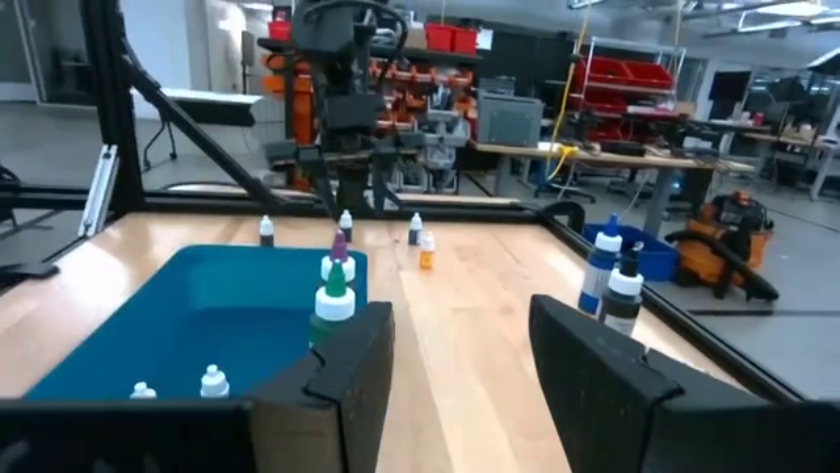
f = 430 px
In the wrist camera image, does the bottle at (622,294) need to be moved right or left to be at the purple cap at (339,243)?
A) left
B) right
A) left
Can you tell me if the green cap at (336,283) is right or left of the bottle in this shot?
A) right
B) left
B) left
